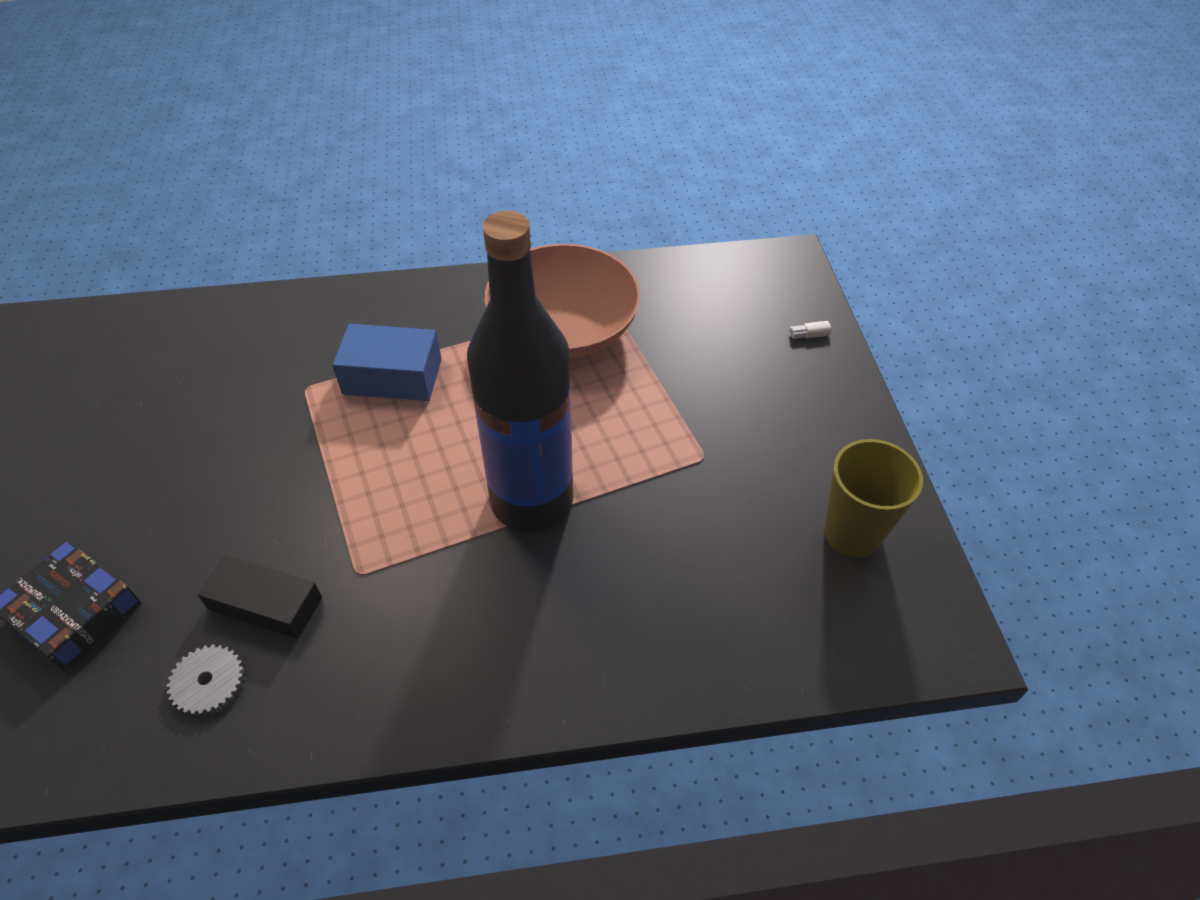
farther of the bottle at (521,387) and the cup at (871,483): the cup
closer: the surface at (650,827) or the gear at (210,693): the gear at (210,693)
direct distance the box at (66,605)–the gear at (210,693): 0.14m
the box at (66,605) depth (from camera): 0.69m
